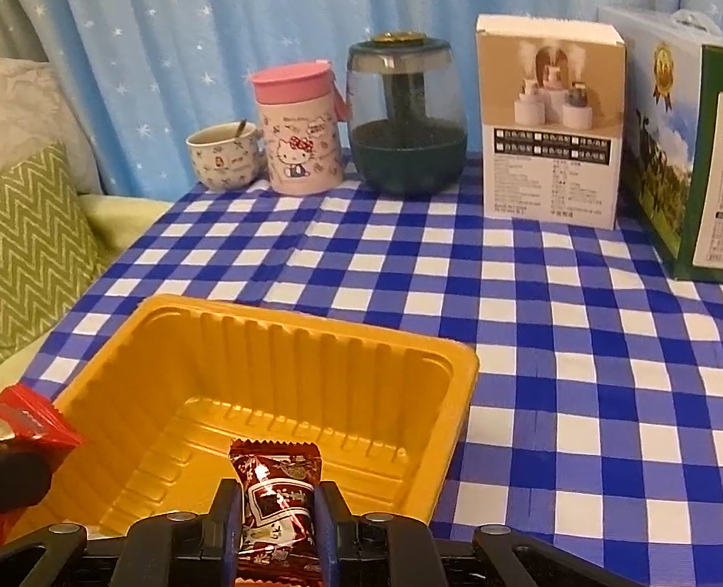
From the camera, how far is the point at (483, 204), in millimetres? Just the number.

535

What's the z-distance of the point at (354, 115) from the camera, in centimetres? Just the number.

55.7

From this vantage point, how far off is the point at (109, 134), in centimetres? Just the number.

116.8

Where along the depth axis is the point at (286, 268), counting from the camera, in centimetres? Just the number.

46.2

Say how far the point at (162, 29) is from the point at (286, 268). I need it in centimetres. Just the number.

78.3

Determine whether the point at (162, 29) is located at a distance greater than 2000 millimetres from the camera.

no

